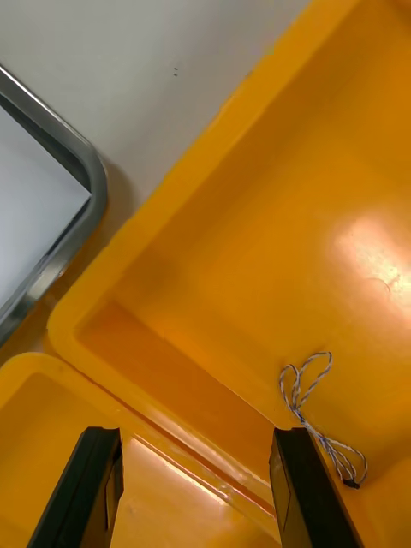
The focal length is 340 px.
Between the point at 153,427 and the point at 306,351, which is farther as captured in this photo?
the point at 306,351

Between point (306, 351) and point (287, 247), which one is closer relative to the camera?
point (287, 247)

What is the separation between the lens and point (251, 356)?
0.912 feet

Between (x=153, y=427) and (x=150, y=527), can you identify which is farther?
(x=150, y=527)

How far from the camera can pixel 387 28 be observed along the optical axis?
0.682 ft

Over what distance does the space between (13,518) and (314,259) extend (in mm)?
389

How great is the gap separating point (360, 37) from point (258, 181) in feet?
0.348

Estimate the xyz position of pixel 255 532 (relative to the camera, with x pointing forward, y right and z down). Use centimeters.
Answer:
(34.2, 5.9, 26.4)

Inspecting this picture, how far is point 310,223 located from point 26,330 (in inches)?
9.37

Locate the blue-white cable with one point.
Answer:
(301, 416)

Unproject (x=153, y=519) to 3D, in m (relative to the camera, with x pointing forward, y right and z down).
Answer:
(0.338, -0.045, 0.249)

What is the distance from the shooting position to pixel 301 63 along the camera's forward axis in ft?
0.539

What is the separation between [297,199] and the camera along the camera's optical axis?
239 mm

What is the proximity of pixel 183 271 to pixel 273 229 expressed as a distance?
0.074 meters

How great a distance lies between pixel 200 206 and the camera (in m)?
0.242

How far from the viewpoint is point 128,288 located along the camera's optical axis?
26.2cm

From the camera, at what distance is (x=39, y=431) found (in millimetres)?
307

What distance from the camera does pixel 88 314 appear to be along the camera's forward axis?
19.9 cm
